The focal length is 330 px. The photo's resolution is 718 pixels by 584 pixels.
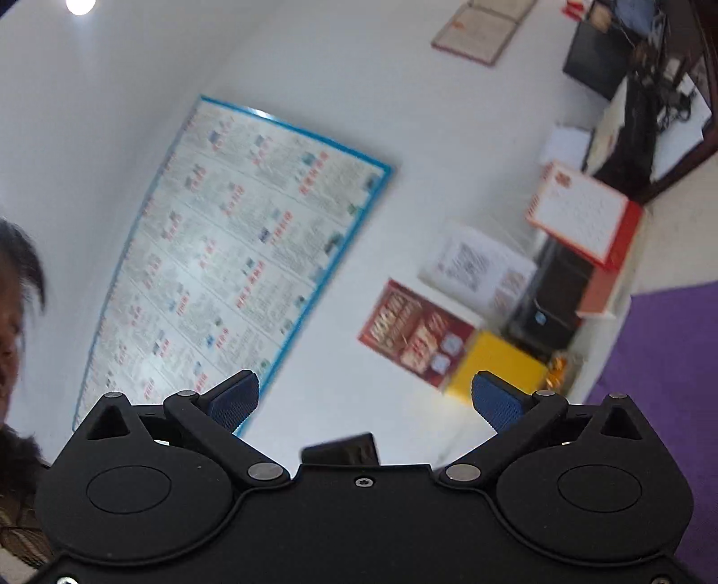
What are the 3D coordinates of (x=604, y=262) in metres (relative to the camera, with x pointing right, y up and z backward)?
(0.514, 0.073, -0.582)

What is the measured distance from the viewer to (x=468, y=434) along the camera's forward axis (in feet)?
3.464

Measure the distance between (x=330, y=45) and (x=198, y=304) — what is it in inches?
56.06

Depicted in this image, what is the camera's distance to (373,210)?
4.010ft

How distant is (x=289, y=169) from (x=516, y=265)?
957mm

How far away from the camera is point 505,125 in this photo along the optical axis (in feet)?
3.700

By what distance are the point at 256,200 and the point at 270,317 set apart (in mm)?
496

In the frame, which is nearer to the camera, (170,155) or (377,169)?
(377,169)

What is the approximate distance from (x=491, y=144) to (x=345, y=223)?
649mm

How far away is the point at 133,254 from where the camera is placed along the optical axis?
1.487m

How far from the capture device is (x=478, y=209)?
113.3cm

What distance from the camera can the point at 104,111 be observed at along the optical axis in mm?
1133

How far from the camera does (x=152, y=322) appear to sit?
4.635ft

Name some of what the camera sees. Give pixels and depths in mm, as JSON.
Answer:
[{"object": "wall poster", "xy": [229, 252], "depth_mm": 1336}]

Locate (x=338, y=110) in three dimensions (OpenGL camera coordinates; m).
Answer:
(-0.113, 0.804, -1.296)

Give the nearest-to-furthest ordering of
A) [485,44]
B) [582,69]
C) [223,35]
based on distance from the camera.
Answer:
1. [582,69]
2. [485,44]
3. [223,35]

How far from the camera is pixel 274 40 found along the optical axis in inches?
56.70

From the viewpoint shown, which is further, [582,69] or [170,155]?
[170,155]
